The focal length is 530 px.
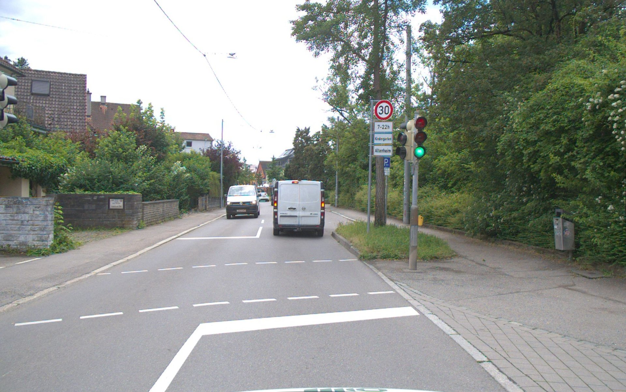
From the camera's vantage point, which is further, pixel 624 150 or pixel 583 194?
pixel 583 194

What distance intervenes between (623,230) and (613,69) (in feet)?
9.60

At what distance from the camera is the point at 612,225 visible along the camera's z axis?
405 inches

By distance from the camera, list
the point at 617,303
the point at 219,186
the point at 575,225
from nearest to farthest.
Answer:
the point at 617,303 → the point at 575,225 → the point at 219,186

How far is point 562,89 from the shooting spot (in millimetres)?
11499

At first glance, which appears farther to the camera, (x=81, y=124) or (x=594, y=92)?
(x=81, y=124)

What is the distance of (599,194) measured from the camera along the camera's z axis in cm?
1103

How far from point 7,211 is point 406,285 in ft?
32.4

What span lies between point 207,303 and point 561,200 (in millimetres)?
10430

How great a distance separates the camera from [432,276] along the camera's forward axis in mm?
10283

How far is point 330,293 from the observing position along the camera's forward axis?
8.31 m

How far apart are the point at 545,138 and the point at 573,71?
165 centimetres

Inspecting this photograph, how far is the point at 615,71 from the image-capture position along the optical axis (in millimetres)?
9831

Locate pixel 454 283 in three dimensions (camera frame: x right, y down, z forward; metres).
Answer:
(2.47, 1.56, 9.54)

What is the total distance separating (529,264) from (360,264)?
3.79m

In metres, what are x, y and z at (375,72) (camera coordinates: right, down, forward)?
(1.92, -3.86, 17.72)

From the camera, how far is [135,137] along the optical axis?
2623 cm

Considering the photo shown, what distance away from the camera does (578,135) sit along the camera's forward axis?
11.1m

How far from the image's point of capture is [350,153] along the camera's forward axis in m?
45.5

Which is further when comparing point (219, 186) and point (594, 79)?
point (219, 186)

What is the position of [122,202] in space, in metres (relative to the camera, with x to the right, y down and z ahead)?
(-7.48, 0.34, 20.11)

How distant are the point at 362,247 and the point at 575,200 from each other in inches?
201

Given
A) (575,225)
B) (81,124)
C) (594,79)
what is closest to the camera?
(594,79)
